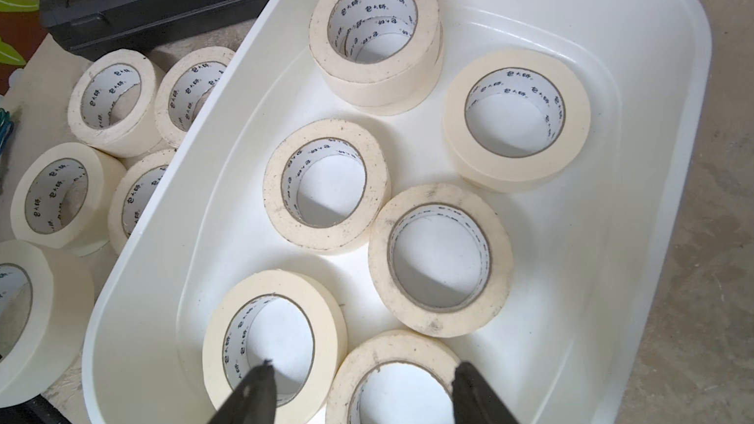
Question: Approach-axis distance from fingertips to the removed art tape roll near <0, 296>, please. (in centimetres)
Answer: Around 15.2cm forward.

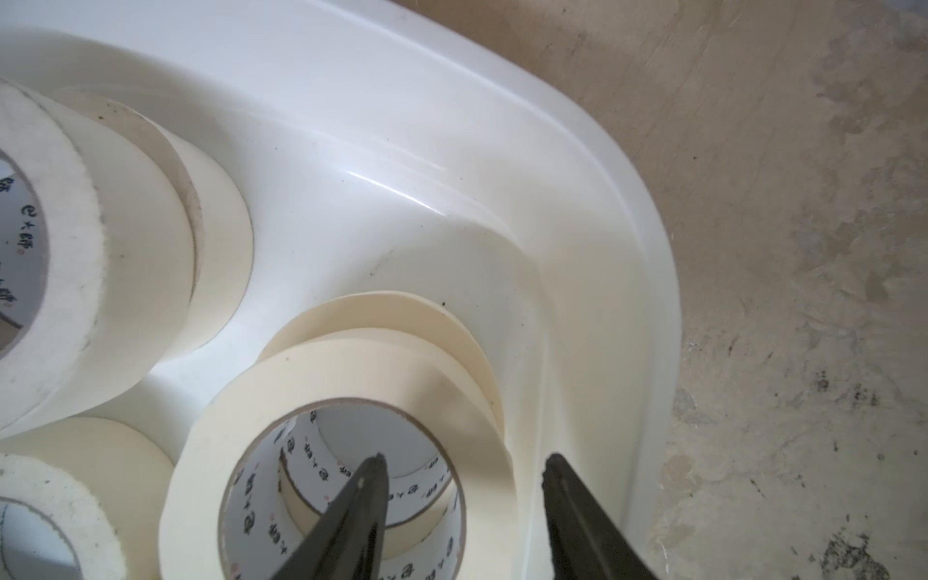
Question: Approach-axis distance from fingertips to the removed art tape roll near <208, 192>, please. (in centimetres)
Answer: Around 8.5cm forward.

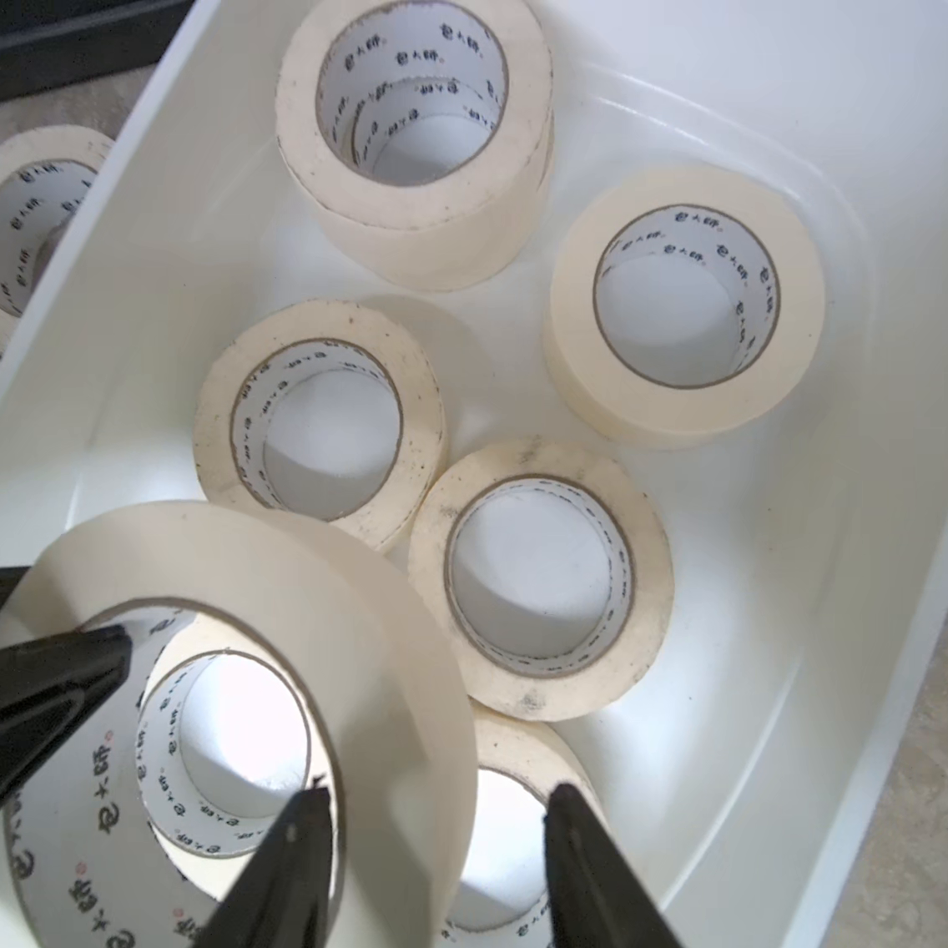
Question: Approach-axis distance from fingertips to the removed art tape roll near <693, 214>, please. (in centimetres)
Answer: Around 22.2cm forward.

